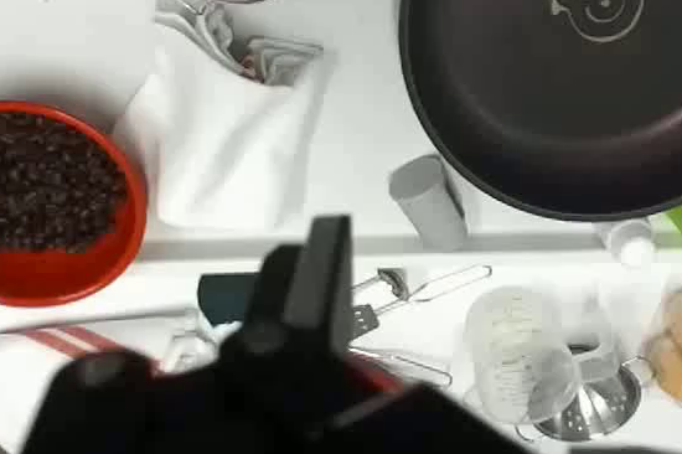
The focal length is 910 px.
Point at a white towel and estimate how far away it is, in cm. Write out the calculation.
Position in the image: (216, 129)
Edges: (122, 115), (305, 156)
Size in the image = √((305 − 122)² + (156 − 115)²) = 188 px
Real size ≈ 13.4 cm
Depth = focal length × real size / size in the image = 910 × 13.4 / 188 = 64.9 cm
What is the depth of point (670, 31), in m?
0.671
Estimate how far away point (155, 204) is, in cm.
68.8
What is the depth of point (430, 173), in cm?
68.3
